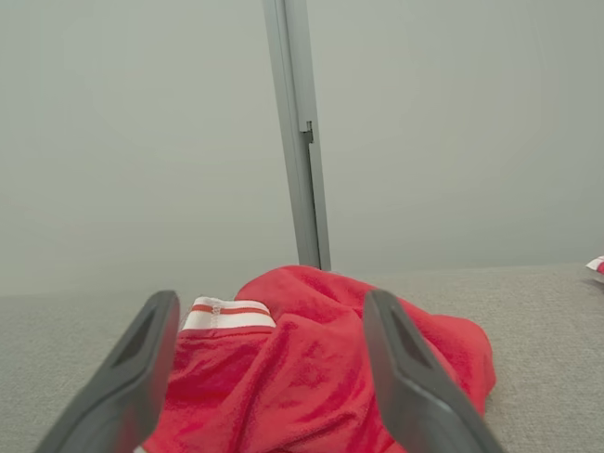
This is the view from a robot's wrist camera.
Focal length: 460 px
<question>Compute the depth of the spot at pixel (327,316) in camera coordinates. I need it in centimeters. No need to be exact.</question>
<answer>29</answer>
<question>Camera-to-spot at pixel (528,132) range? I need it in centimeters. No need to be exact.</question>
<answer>70</answer>
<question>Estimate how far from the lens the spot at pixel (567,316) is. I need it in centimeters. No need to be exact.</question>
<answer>37</answer>
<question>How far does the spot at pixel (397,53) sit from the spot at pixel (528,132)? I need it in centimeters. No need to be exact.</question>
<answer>22</answer>
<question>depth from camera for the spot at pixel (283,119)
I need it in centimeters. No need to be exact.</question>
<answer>76</answer>
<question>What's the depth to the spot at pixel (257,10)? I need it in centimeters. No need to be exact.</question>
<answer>72</answer>
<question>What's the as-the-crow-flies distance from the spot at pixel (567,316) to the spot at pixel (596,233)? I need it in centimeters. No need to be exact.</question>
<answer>42</answer>
